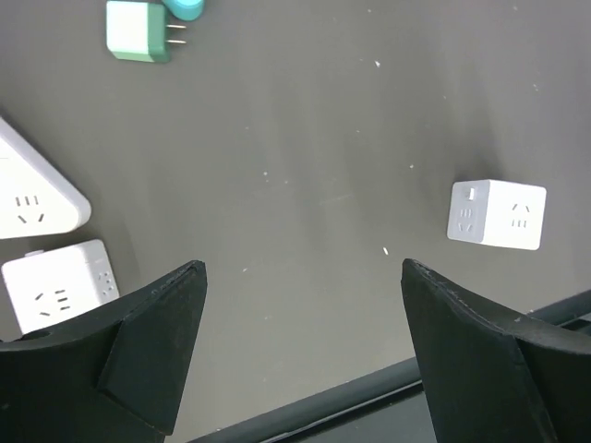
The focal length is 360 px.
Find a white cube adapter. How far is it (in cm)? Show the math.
Pixel: (493, 212)
Opposite edges: (492, 245), (500, 180)
Size in the image = sqrt((500 - 492)**2 + (245 - 180)**2) = 65 px
True size ~ 5.9 cm
Depth = focal length * true size / size in the image = 360 * 5.9 / 65 = 32.7 cm
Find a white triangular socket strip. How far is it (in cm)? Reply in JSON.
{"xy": [40, 202], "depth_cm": 27.7}
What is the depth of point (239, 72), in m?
0.33
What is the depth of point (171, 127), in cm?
32.3
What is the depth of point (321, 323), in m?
0.36
